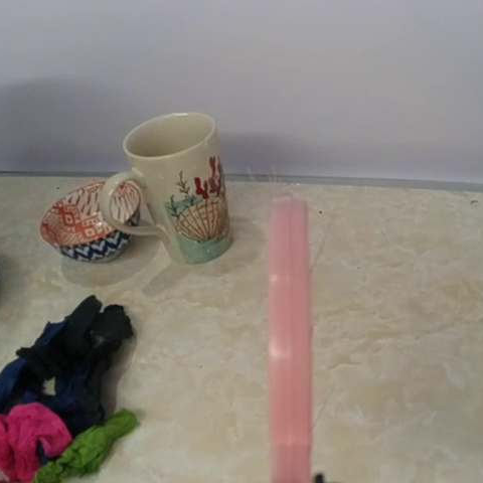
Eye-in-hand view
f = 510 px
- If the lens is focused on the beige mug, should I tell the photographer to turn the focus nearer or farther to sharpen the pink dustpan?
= nearer
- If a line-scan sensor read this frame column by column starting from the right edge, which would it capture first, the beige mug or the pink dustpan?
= the pink dustpan
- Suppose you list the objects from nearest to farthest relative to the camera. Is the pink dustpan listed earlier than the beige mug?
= yes
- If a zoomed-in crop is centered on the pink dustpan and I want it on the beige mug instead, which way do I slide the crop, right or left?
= left
